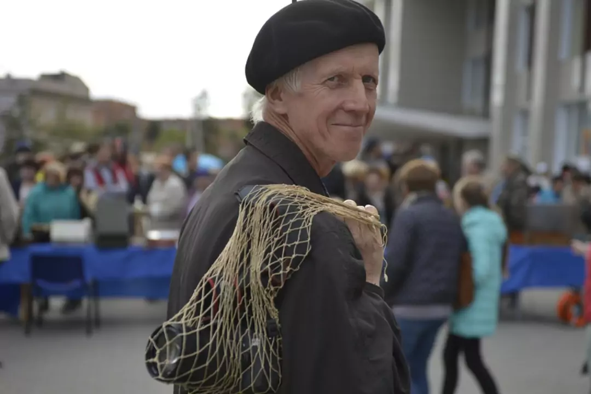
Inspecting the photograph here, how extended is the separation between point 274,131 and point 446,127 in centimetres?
2900

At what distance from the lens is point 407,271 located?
5.15 meters

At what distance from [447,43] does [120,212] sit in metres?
31.3

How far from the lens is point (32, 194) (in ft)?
32.1

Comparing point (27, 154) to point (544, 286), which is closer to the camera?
point (544, 286)

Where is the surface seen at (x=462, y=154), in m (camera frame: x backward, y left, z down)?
(-32.75, -6.80, -1.72)

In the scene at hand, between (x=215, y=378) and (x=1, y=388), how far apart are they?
235 inches

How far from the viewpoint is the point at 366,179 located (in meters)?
10.8

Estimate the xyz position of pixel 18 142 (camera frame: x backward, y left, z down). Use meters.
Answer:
(-12.52, 4.31, -0.85)

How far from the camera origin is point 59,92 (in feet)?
33.1

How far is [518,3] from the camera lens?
26.4m

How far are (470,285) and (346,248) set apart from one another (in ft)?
13.2

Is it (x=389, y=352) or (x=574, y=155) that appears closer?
(x=389, y=352)

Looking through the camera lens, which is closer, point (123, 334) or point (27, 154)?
point (123, 334)

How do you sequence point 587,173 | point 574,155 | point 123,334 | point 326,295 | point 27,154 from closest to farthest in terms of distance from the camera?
point 326,295 < point 123,334 < point 27,154 < point 587,173 < point 574,155

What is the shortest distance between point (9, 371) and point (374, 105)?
21.3 ft

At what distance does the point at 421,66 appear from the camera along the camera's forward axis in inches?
1559

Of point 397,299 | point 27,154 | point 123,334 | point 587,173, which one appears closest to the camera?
point 397,299

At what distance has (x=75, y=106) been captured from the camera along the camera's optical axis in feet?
41.8

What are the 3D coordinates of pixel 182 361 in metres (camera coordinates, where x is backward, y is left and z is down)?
(-1.42, 0.20, 0.29)

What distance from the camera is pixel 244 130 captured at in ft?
31.3

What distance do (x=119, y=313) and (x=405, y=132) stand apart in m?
24.5

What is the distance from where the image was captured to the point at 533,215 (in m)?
9.98
